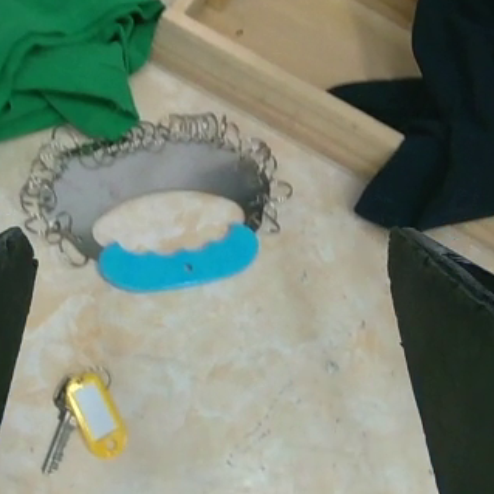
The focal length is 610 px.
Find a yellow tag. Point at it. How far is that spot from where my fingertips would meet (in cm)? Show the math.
Where the fingertips would meet: at (211, 244), depth ≈ 14.9 cm
Yellow tag: at (87, 397), depth ≈ 34.0 cm
Forward = object depth − fingertip depth = 34.0 − 14.9 = 19.1 cm
Right of the fingertips ≈ -6.9 cm
Down from the fingertips ≈ 11.1 cm
Distance = √(forward² + right² + down²) = √(19.1² + (-6.9)² + 11.1²) = 23.1 cm
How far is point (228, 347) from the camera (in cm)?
39.1
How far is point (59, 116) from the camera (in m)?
0.43
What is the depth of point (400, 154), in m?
0.46
